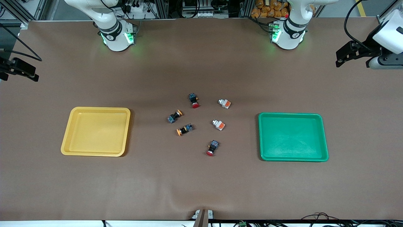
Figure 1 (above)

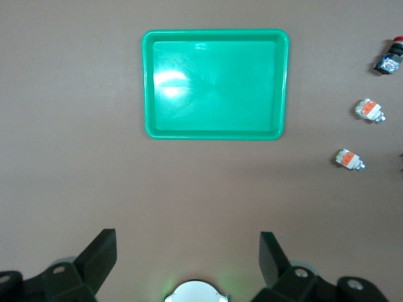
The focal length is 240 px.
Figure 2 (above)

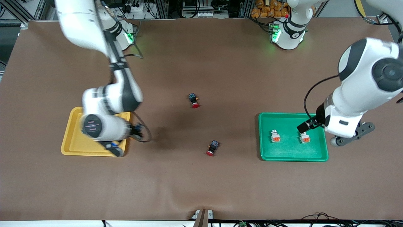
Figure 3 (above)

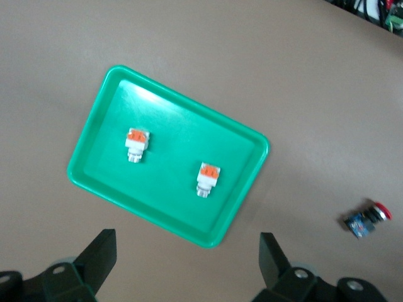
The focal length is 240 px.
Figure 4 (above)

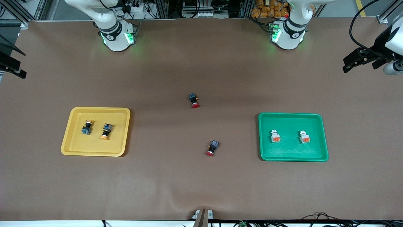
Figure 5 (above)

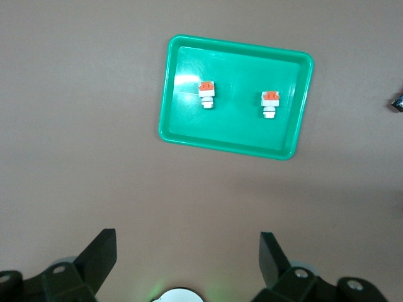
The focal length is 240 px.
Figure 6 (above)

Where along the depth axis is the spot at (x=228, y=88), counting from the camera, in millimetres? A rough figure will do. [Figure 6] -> 598 mm
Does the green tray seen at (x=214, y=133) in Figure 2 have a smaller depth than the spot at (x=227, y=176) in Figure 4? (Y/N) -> N
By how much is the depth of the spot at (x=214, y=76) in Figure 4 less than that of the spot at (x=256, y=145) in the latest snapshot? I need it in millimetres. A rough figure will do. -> 152 mm
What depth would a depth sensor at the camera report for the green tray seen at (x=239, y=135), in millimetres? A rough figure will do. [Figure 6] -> 618 mm
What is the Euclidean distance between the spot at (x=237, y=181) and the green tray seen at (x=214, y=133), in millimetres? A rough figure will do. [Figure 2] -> 144 mm
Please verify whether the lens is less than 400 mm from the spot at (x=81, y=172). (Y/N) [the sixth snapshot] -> N
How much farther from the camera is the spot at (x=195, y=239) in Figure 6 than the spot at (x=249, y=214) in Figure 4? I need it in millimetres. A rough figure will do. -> 174 mm
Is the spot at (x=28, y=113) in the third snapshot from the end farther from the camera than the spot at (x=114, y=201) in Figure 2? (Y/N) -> N
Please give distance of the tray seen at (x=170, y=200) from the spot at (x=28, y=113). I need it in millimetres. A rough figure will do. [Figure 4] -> 338 mm
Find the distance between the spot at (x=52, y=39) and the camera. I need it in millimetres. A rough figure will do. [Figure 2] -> 588 mm
